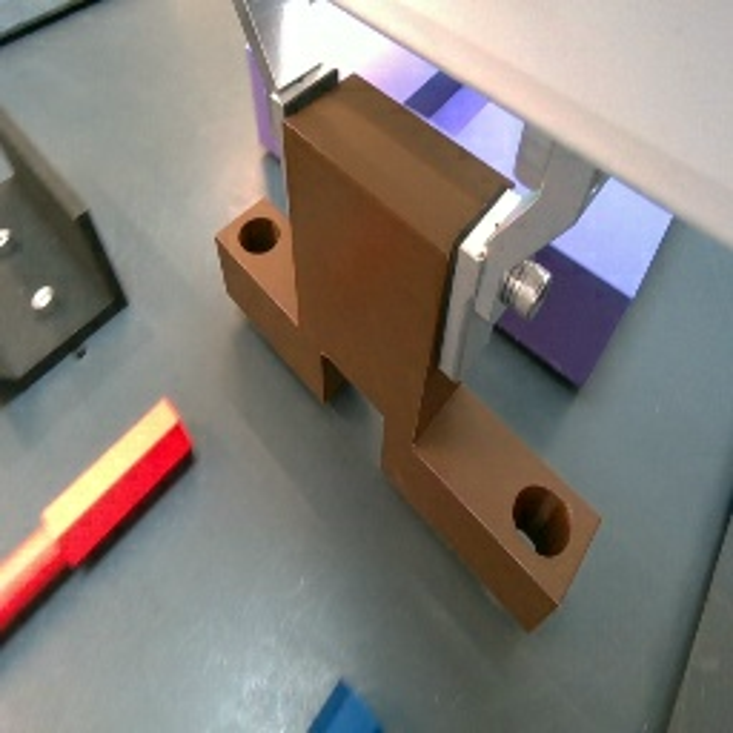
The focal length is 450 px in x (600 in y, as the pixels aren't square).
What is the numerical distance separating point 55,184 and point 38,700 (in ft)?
0.544

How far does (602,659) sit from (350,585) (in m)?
0.097

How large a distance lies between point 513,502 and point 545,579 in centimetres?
2.1

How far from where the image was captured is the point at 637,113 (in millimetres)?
61

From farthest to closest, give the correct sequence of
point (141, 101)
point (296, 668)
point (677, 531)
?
1. point (141, 101)
2. point (677, 531)
3. point (296, 668)

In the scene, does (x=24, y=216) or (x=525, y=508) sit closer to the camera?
(x=525, y=508)

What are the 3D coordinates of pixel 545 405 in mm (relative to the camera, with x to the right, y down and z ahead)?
(91, 14, 217)

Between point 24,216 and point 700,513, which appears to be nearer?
point 700,513

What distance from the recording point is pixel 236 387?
21.8 centimetres

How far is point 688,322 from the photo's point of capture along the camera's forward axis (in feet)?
0.791

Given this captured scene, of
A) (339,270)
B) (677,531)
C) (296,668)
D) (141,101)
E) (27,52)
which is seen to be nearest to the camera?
(339,270)

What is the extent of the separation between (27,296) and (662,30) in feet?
0.918

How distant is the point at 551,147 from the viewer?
0.286ft

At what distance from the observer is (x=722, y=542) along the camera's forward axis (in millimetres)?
179

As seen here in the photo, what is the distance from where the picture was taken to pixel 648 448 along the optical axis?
0.207m

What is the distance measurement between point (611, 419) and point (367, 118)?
0.163 m

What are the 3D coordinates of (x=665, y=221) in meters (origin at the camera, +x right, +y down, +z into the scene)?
(0.136, -0.048, 0.195)

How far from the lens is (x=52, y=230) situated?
0.255 m

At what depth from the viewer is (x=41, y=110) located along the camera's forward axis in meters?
0.324

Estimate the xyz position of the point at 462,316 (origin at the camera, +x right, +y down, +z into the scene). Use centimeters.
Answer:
(2.7, -1.0, 11.6)

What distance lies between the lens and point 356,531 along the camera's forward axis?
0.187m

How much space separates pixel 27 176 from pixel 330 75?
196 millimetres

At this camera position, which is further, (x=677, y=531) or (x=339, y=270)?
(x=677, y=531)
